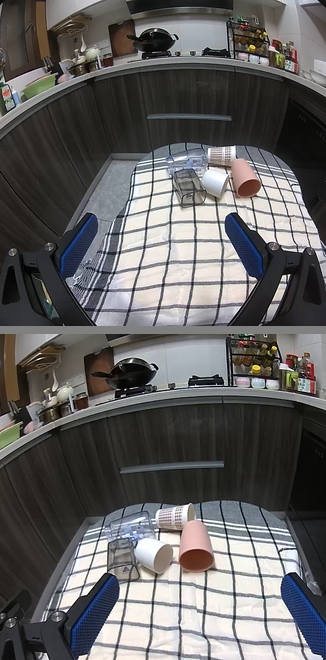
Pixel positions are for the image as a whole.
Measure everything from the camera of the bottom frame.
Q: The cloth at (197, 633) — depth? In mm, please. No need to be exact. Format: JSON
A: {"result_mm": 279}
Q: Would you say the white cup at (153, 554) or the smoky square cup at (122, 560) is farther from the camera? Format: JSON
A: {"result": "smoky square cup"}
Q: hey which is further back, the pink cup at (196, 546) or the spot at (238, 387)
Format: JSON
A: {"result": "spot at (238, 387)"}
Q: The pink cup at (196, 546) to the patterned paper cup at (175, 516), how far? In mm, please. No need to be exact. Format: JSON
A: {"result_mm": 129}
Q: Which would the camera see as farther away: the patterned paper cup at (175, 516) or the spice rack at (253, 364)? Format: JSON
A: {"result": "spice rack"}
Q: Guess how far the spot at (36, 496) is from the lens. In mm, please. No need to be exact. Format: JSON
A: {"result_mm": 941}
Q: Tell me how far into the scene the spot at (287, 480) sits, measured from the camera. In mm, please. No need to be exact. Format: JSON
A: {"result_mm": 956}
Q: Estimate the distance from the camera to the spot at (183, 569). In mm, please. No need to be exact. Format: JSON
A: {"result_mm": 414}
